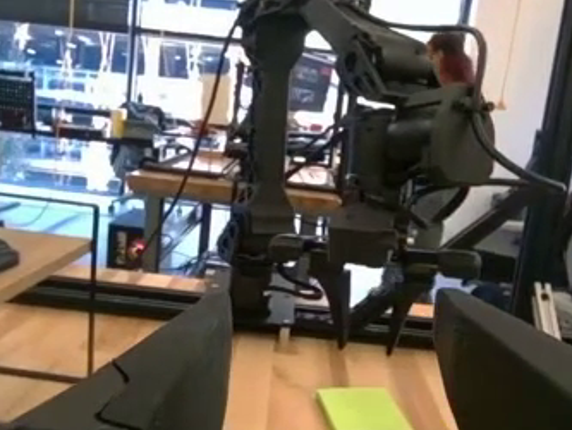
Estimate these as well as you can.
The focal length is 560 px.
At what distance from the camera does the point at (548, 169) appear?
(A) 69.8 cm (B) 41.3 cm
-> (A) 69.8 cm
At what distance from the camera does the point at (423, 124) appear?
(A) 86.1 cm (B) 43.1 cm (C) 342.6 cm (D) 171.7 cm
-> (B) 43.1 cm
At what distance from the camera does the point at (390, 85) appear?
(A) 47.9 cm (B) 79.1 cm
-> (A) 47.9 cm
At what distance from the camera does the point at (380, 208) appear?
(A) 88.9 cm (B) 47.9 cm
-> (B) 47.9 cm
